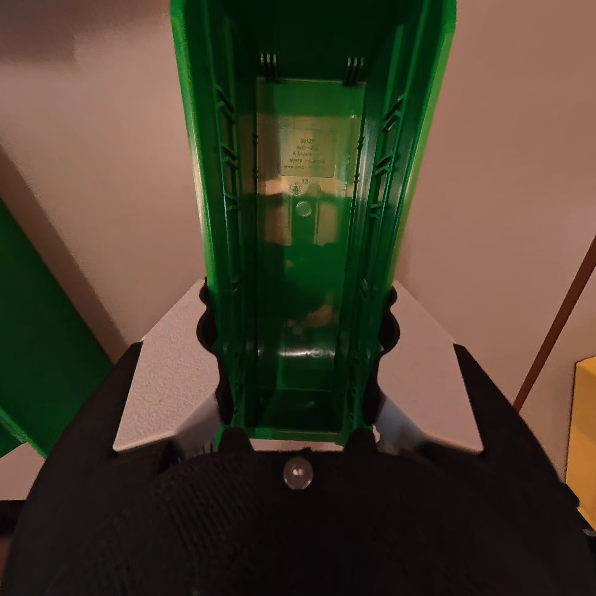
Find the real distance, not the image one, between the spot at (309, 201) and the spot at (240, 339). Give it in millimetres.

110 mm

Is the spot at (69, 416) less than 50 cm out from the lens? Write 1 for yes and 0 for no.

1

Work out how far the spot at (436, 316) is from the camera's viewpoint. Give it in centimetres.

27 cm

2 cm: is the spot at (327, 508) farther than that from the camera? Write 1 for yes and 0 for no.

1

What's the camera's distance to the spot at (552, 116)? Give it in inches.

8 in

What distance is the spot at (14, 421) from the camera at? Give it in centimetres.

18 cm

